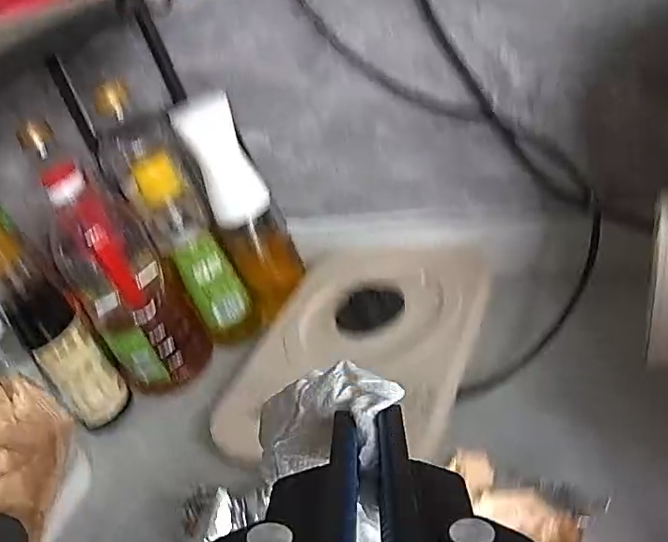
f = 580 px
Q1. Estimate the camera's range to pixel x=535, y=282.
A1. The depth is 44.9 centimetres.

Q2. Measured from the camera, is pixel x=504, y=402 farther than pixel x=412, y=191? Return a boolean.
A2. False

Q3. Which is nearer to the camera, would you say: pixel x=146, y=486 or pixel x=54, y=417?
A3. Pixel x=54, y=417 is closer to the camera.

Q4. Say the depth of pixel x=478, y=87.
A4. Close to 40.1 centimetres.

Q5. Report the depth value at pixel x=574, y=78.
A5. Around 36.6 centimetres.

